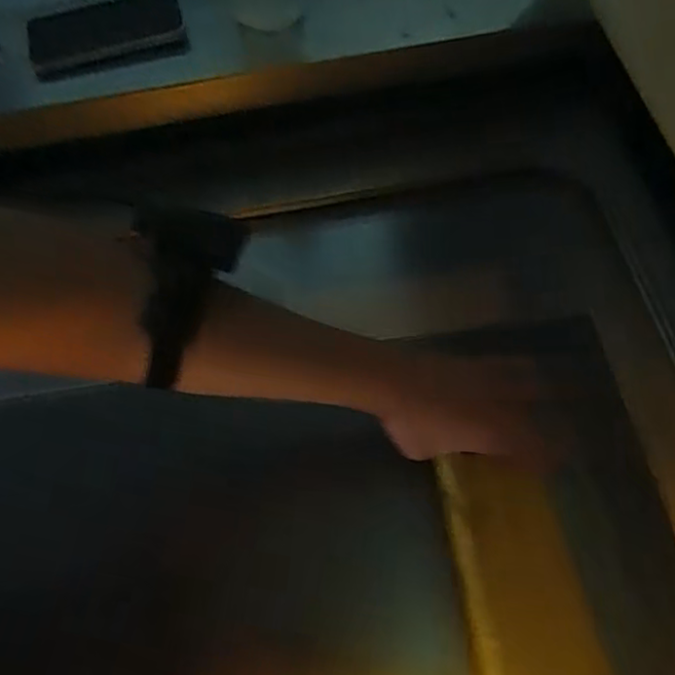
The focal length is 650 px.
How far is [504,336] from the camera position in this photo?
22.23 inches

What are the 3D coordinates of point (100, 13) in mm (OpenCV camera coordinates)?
(-227, -311, 639)

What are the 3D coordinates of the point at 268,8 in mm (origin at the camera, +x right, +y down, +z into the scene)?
(-76, -363, 734)

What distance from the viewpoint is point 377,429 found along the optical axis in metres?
0.70

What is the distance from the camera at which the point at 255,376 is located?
46.4 centimetres

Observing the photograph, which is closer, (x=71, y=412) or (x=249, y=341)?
(x=249, y=341)

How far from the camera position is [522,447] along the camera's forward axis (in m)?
0.53

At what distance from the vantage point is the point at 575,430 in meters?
0.54

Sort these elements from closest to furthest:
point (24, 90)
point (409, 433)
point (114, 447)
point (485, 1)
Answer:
point (409, 433)
point (24, 90)
point (114, 447)
point (485, 1)

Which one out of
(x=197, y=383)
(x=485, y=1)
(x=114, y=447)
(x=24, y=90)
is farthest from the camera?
(x=485, y=1)

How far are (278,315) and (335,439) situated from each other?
26.7 cm

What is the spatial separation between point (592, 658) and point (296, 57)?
57.5cm

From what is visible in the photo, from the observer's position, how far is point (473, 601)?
49.2cm

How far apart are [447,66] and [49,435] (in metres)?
0.55

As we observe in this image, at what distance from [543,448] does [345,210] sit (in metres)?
0.33

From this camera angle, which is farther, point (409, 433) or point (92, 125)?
point (92, 125)

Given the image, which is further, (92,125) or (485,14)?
(485,14)

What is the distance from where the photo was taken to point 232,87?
639 millimetres

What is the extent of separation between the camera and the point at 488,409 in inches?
21.13

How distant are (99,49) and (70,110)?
64 millimetres

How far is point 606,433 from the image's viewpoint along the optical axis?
21.01 inches

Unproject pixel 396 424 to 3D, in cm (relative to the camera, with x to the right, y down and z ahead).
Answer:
(4.7, 6.9, 51.6)

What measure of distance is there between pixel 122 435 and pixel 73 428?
0.05m
